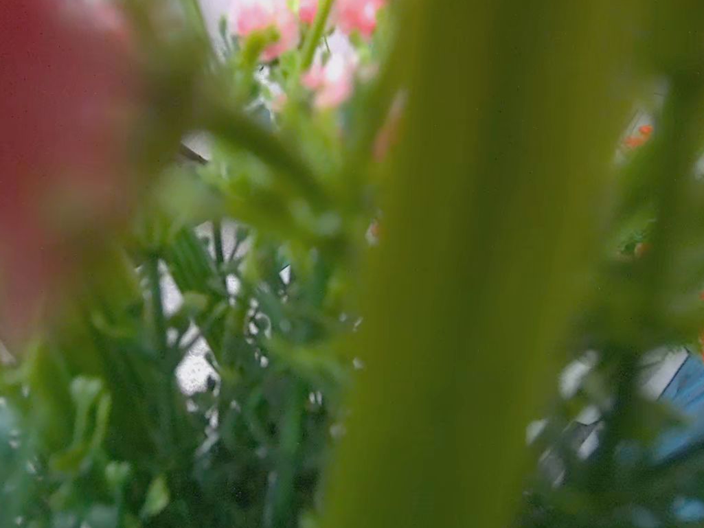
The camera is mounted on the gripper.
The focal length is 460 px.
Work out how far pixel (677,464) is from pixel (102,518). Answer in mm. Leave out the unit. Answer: 88
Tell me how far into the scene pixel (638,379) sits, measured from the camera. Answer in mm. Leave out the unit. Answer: 69
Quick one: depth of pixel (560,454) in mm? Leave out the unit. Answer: 70
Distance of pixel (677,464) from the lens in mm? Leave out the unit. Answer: 72
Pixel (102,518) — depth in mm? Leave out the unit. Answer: 70
